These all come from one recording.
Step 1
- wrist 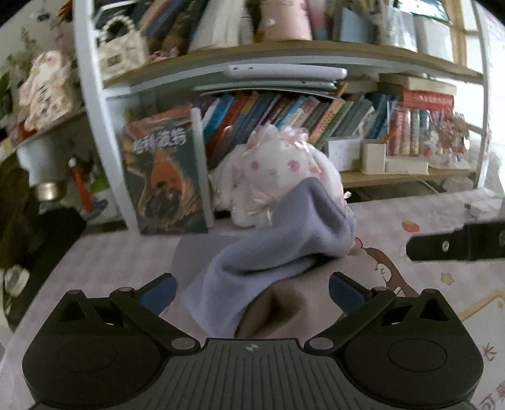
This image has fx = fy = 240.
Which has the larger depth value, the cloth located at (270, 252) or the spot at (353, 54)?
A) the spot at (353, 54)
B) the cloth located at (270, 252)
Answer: A
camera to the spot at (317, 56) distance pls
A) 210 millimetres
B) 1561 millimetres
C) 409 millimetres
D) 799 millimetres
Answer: C
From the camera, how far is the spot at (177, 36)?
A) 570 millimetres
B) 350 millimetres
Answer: B
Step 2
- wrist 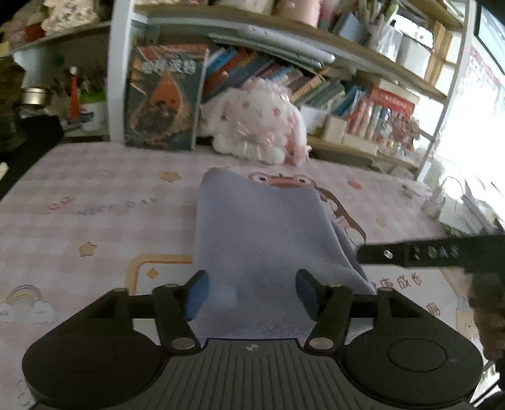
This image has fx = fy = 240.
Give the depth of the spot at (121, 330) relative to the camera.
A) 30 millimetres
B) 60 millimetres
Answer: B
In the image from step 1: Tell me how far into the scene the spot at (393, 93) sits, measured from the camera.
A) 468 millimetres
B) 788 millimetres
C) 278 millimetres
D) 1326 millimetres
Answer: A
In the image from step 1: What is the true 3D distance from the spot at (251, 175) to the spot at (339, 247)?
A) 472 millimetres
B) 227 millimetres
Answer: B
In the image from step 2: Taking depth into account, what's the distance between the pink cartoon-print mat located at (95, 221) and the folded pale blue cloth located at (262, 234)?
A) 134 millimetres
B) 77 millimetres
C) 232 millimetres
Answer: C
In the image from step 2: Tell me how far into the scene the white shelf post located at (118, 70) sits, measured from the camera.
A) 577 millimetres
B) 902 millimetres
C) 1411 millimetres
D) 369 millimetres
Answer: D
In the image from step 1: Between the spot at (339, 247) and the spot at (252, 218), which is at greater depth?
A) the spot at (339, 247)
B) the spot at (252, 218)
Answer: B
